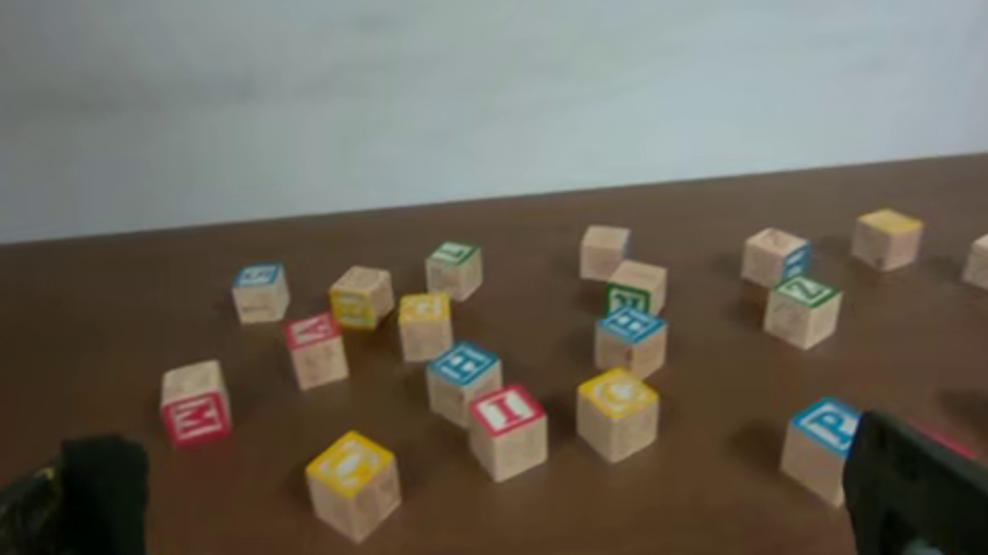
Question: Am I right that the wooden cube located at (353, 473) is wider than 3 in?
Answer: nope

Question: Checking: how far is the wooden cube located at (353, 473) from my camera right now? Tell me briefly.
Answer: Depth: 12.1 in.

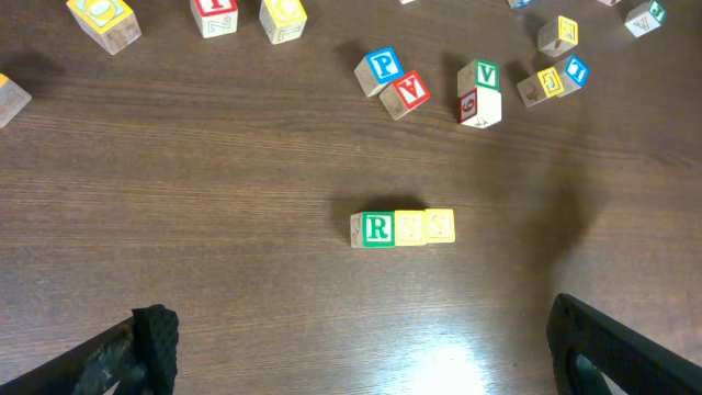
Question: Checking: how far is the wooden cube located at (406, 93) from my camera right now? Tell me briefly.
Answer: Depth: 13.2 in.

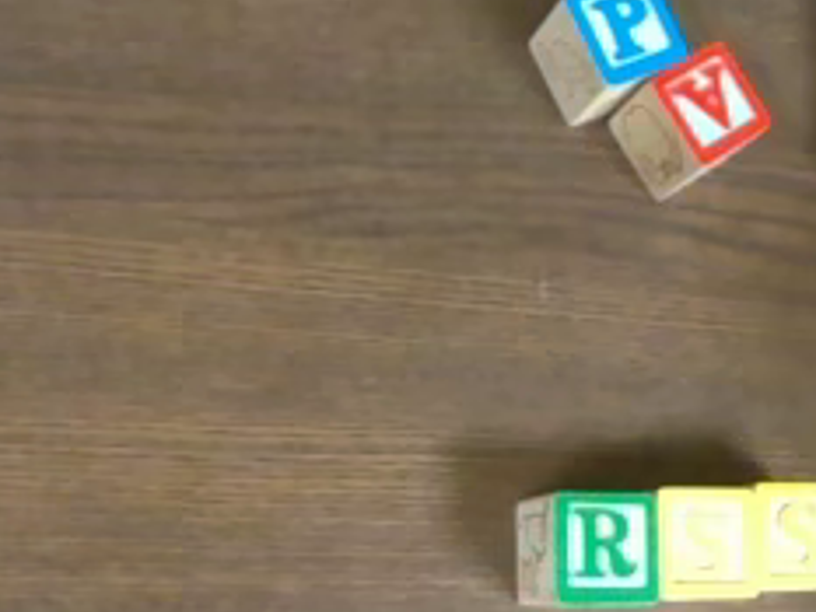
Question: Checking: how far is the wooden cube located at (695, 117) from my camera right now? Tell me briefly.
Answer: Depth: 13.2 in.

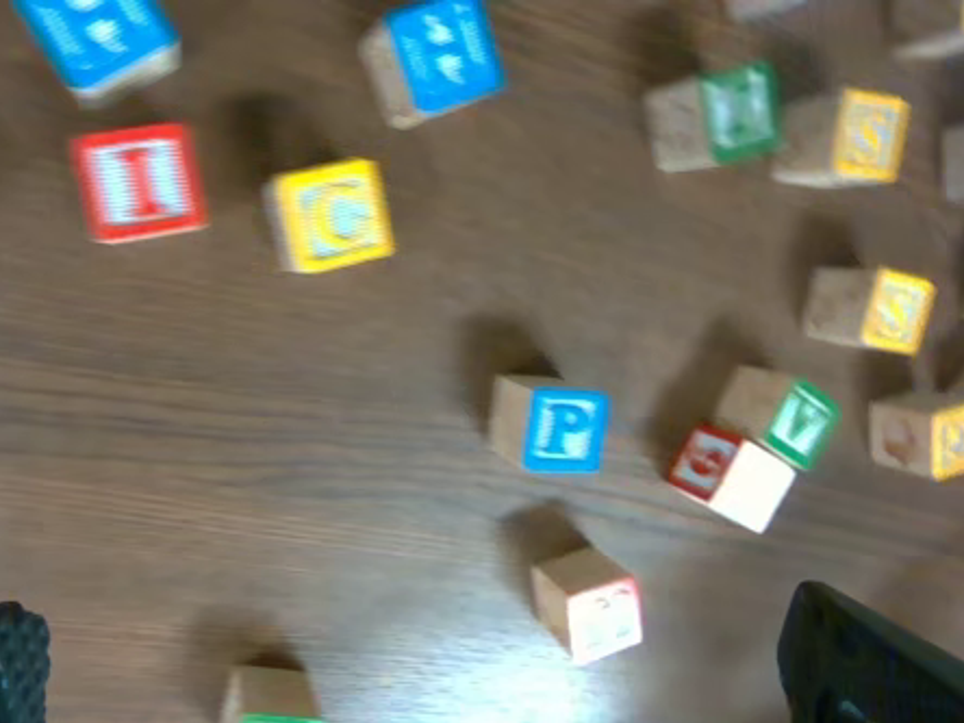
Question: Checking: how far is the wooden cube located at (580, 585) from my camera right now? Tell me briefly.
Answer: Depth: 11.0 in.

